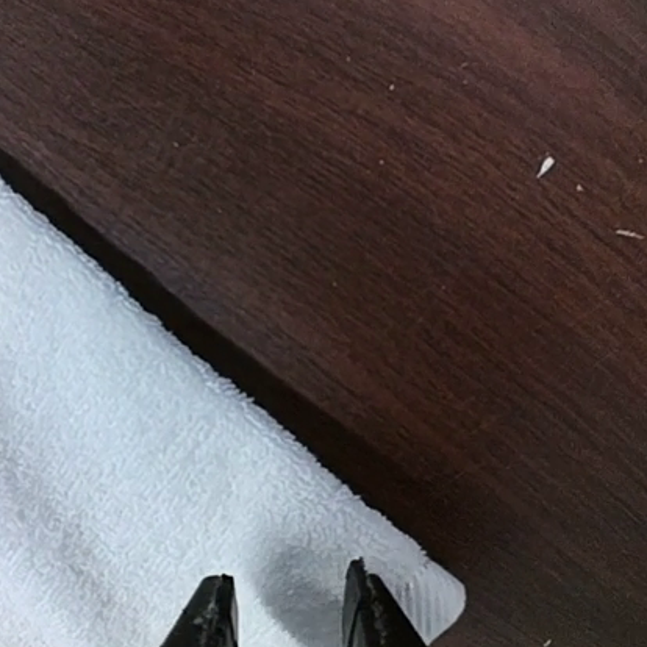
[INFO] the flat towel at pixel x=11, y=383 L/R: left
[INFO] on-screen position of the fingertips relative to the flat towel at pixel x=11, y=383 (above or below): below
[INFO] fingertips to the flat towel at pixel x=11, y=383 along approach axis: 36 mm
